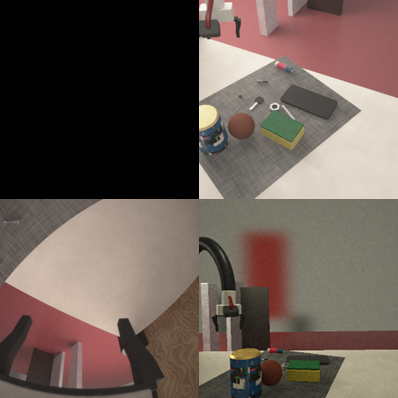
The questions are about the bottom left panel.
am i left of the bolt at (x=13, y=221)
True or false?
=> false
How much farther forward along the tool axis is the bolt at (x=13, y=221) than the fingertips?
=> 10.3 centimeters
